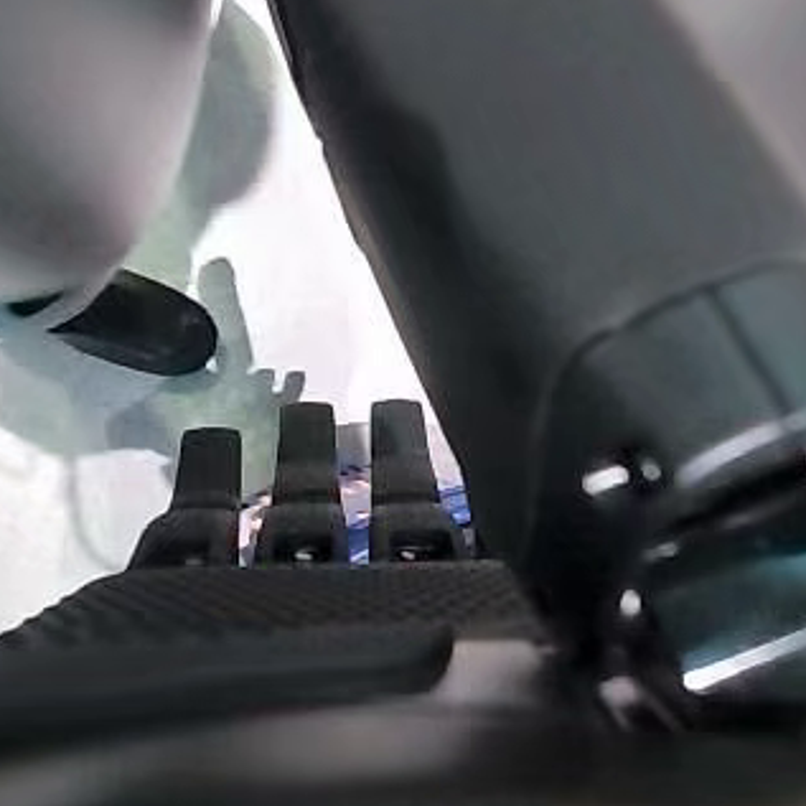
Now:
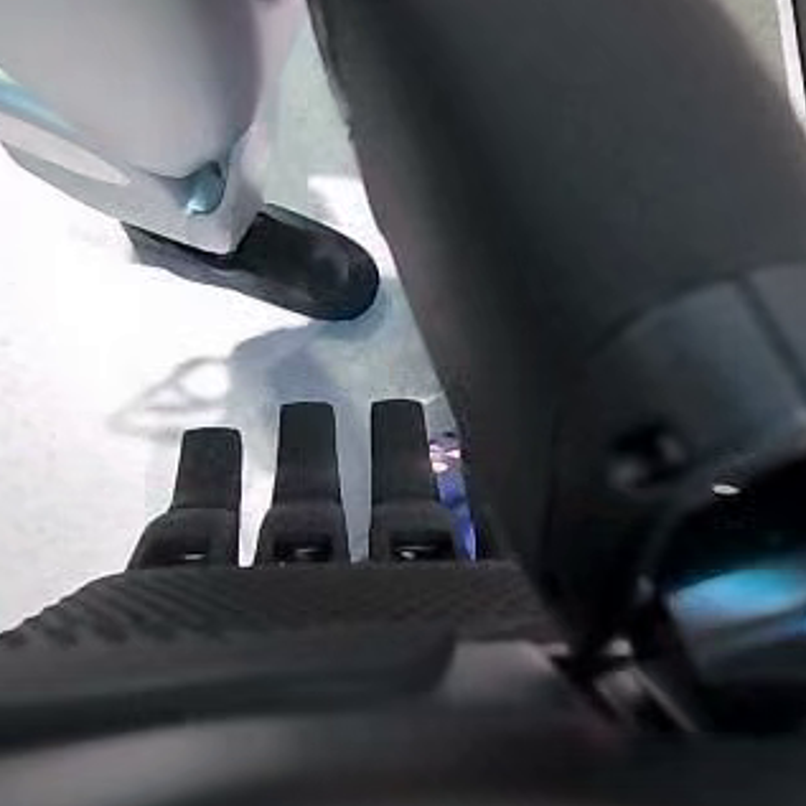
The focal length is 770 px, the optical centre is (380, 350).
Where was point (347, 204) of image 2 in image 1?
[192, 268]
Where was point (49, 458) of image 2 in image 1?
out of view
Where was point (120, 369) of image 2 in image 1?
out of view
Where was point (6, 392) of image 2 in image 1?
out of view
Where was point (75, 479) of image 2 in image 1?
out of view
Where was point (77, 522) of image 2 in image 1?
out of view
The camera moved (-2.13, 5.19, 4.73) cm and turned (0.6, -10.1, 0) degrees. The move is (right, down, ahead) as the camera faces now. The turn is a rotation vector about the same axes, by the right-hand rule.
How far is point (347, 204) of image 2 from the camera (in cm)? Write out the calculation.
Same point in image 1: (192, 268)
Lens distortion: small
Without the rotation = (192, 268) rotated by (-0.6, 10.1, 0) degrees = (331, 278)
Shift in y = 278 − 204 = 74 px
Pixels from centre = 278 − 350 = -72 px
Depth = (focal length × move down − pixels from centre × move ahead) / shift = (770 × 5.19 − (-72) × 4.73) / 74 = (3996.3 − (-340.56)) / 74 = 4336.86 / 74 = 58.6 cm
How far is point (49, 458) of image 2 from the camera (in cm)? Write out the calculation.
Same point in image 1: out of view, so can't triangulate
Depth ≈ 57.4 cm
